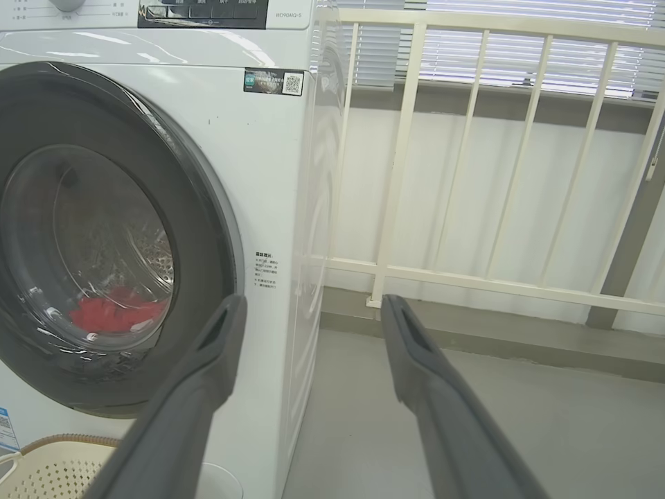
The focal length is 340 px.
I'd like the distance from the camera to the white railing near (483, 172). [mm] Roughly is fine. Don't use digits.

one thousand seventy-three millimetres

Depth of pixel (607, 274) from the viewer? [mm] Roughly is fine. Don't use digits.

one thousand one hundred fifteen millimetres

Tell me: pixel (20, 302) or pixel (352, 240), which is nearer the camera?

pixel (20, 302)

